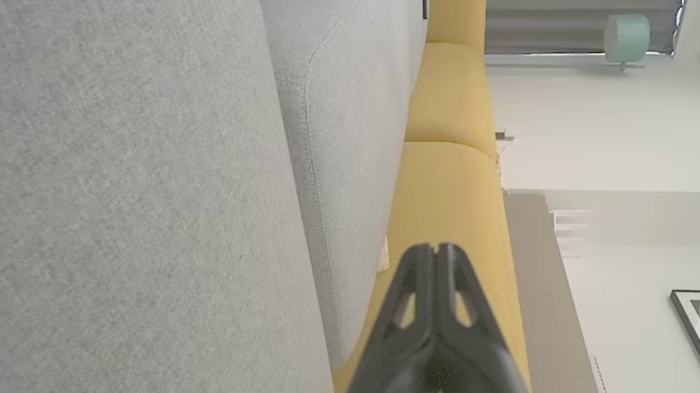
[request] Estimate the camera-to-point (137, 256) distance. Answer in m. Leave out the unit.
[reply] 0.22
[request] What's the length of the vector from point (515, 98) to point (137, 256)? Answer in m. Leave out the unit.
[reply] 2.97
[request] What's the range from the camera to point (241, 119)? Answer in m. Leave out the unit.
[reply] 0.32
